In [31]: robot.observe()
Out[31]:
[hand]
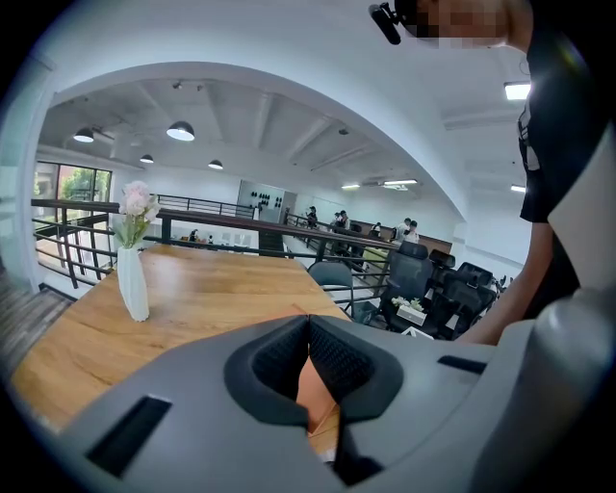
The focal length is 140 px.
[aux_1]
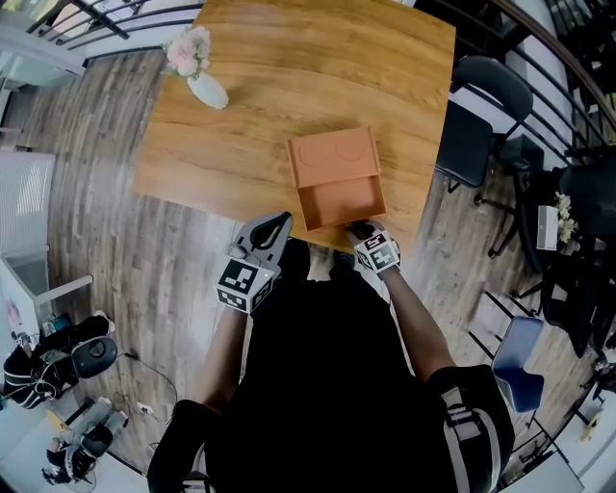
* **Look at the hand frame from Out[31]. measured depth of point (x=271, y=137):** 4.69 m
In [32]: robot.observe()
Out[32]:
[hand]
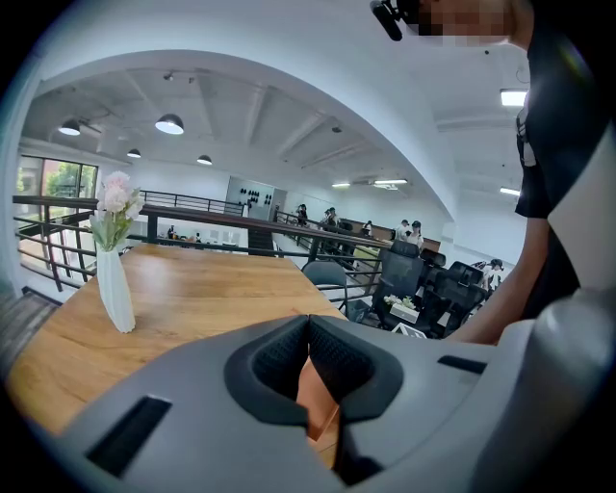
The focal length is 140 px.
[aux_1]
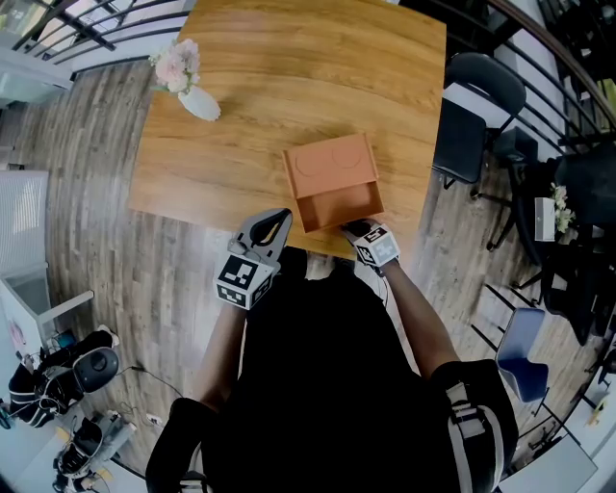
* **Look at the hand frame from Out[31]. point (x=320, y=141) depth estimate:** 4.27 m
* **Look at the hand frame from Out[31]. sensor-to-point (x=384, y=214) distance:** 5.55 m
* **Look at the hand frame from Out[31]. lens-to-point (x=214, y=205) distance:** 5.51 m
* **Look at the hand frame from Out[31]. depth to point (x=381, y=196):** 5.69 m
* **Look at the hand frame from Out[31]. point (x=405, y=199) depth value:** 5.05 m
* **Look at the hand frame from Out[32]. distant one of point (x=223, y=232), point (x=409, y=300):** point (x=223, y=232)
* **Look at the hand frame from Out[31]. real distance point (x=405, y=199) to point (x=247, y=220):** 6.15 m
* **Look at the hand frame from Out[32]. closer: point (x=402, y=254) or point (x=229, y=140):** point (x=402, y=254)
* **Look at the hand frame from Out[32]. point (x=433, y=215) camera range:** 4.27 m
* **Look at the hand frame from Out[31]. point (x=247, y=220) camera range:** 1.06 m
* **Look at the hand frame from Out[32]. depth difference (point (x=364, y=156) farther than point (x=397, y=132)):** 2.97 m
